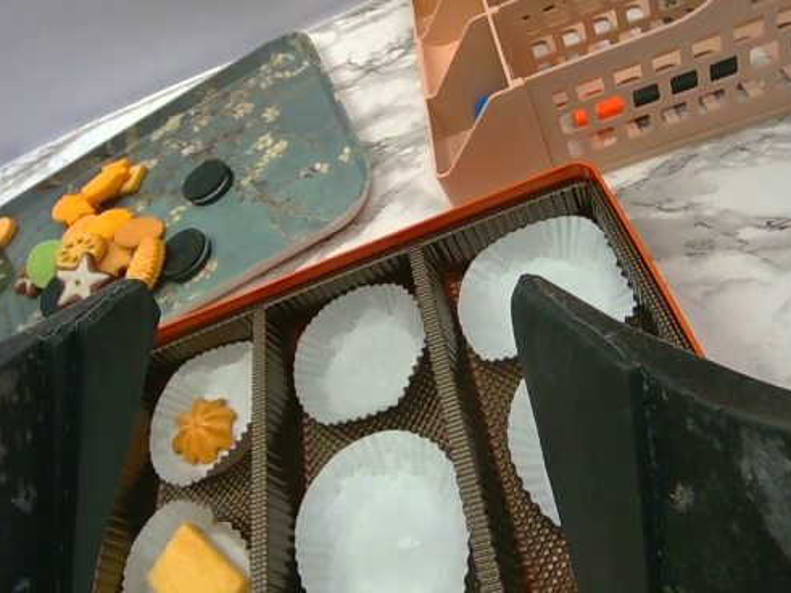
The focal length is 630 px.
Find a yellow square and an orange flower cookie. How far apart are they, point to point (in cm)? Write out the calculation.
Yellow square: pixel (197, 566), depth ≈ 33.1 cm
Orange flower cookie: pixel (205, 429), depth ≈ 38.5 cm
Gap in the image plane ≈ 5.5 cm
Depth gap = 38.5 - 33.1 = 5.4 cm
Straight-line distance = √(gap in the image plane² + depth gap²) = √(5.5² + 5.4²) = 7.7 cm
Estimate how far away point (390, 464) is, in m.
0.325
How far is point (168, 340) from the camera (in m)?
0.407
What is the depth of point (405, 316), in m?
0.373
